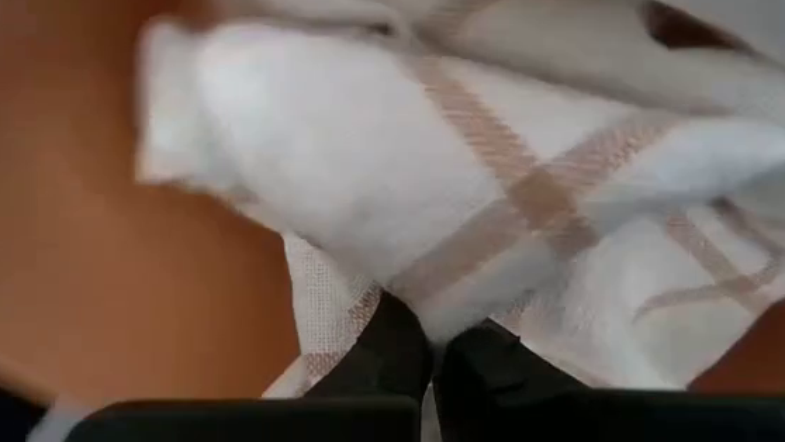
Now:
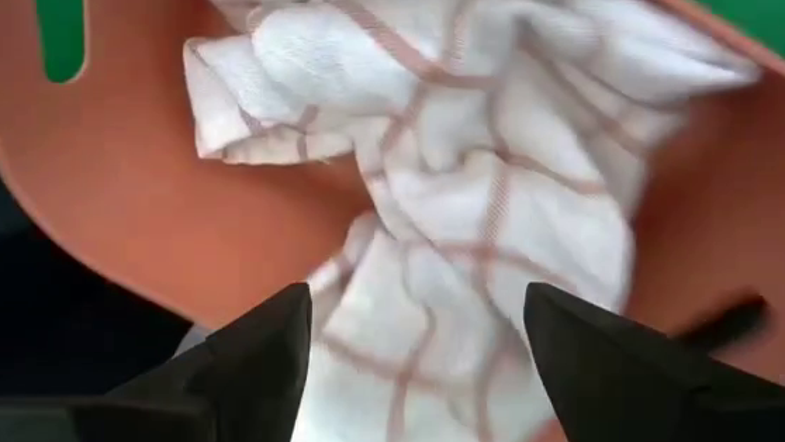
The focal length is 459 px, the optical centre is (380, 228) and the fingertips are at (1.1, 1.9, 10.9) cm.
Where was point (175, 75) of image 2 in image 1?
[123, 61]
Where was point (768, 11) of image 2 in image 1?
out of view
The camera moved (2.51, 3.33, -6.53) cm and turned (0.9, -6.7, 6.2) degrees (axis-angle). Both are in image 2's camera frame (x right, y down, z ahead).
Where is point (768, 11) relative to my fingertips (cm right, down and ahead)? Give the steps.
In image 1: out of view, so can't triangulate
Depth by eye ≈ 18.2 cm
Right of the camera ≈ 15.6 cm
Down from the camera ≈ -8.7 cm
From the fingertips = (right, down, depth) - fingertips = (15.6, -8.7, 18.2) - (1.1, 1.9, 10.9) = (14.5, -10.6, 7.3) cm
Is that point where the fingertips would close? no
